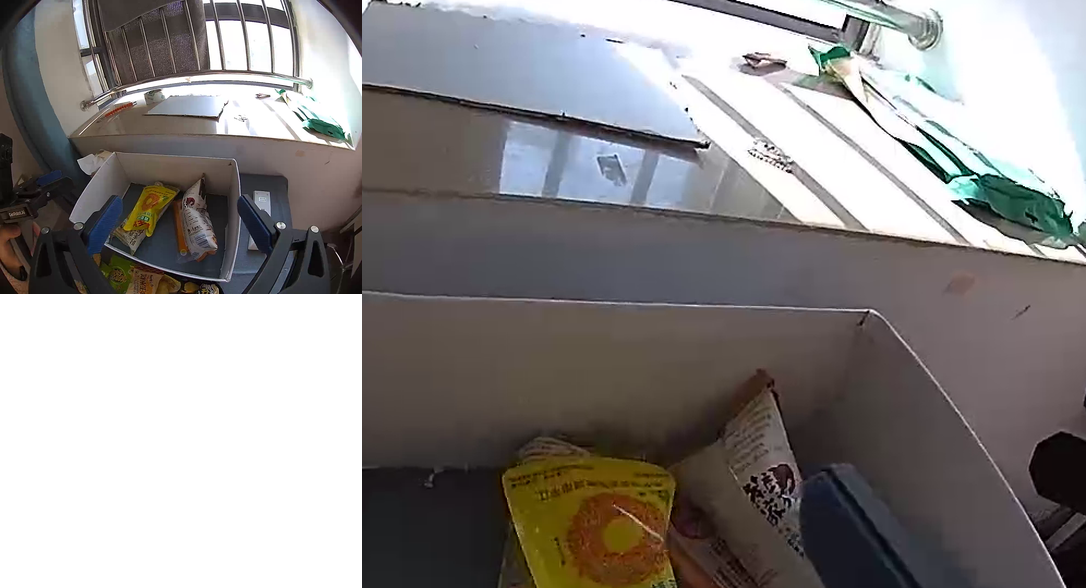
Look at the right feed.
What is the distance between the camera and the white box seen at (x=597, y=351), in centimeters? 30.3 centimeters.
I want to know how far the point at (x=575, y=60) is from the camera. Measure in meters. 0.521 meters.
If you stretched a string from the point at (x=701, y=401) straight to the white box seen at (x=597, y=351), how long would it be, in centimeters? 7.7 centimeters.
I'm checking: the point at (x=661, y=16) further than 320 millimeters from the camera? Yes.
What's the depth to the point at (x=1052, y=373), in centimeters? 77.6 centimeters.
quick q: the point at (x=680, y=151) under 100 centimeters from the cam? Yes.
